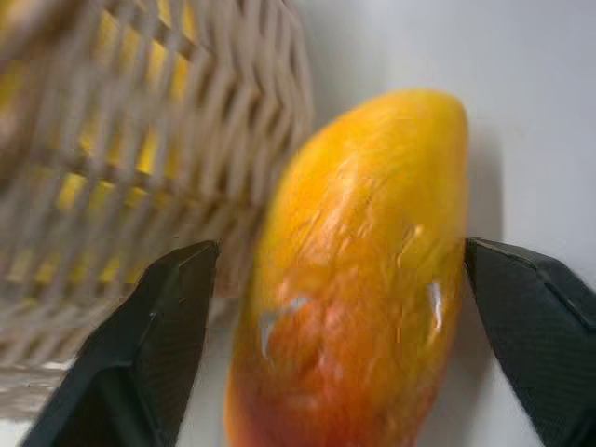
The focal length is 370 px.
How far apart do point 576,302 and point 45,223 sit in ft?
0.332

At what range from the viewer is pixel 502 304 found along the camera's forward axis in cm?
7.8

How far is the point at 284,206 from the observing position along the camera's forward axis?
0.275ft

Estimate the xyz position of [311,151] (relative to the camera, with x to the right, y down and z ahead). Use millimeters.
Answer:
(3, -17, 87)

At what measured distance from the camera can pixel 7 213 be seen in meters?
0.068

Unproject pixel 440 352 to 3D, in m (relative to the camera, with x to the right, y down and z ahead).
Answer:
(0.030, 0.027, 0.076)

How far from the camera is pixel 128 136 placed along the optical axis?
0.254ft

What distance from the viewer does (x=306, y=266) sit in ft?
0.244

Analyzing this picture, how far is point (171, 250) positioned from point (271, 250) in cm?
3.1

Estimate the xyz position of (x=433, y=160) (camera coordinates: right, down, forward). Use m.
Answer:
(0.030, -0.014, 0.081)

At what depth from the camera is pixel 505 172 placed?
110 mm

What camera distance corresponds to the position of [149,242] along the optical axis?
9.1 centimetres

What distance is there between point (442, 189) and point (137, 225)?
7.1 centimetres

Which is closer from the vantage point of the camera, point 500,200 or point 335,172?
point 335,172

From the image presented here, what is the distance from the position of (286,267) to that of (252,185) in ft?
0.120

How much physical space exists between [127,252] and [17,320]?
0.091 feet

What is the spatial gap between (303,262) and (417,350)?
0.094 feet

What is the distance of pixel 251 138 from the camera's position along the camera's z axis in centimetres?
10.2

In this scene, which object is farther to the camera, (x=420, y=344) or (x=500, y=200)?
(x=500, y=200)

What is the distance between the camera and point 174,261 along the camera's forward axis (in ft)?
0.253

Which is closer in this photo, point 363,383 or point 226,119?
point 363,383
